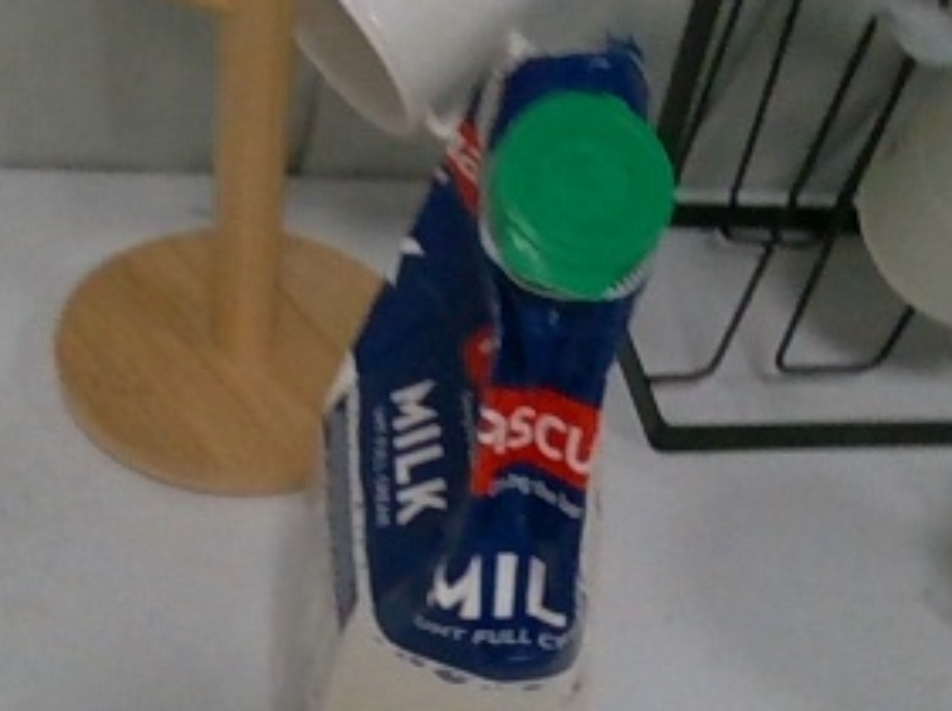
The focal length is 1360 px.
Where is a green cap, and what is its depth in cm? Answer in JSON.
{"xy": [577, 181], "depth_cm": 21.6}
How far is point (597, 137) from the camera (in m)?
0.22
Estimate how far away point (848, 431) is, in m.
0.48
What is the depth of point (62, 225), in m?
0.52
